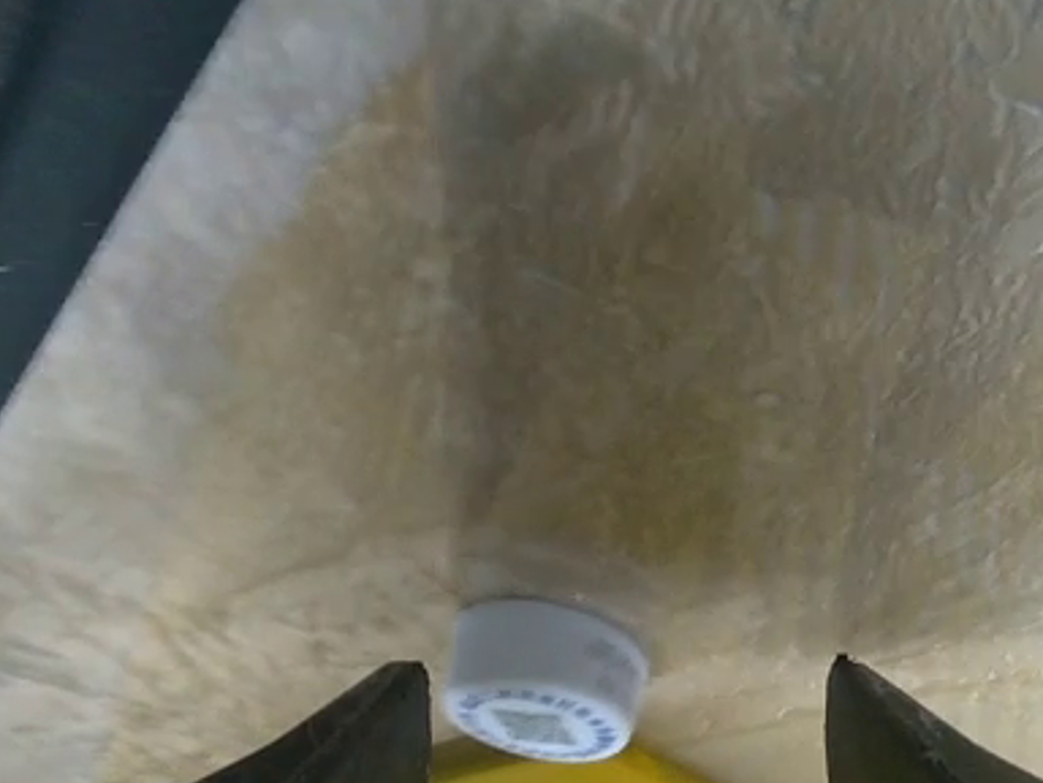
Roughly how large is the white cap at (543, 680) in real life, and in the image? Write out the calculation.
Physical size ≈ 2.7 cm
Edge pixels: (454, 663), (638, 699)
Size in pixels = √((638 - 454)² + (699 - 663)²) = 187 px
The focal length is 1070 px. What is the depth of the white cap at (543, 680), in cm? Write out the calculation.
Depth = focal length × physical size / size in pixels = 1070 × 2.7 / 187 = 15.4 cm
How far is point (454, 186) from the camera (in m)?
0.095
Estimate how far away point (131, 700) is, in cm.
22.7
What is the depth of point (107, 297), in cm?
11.5
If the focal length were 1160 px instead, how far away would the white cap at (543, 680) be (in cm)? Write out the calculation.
Depth = focal length × physical size / size in pixels = 1160 × 2.7 / 187 = 16.7 cm
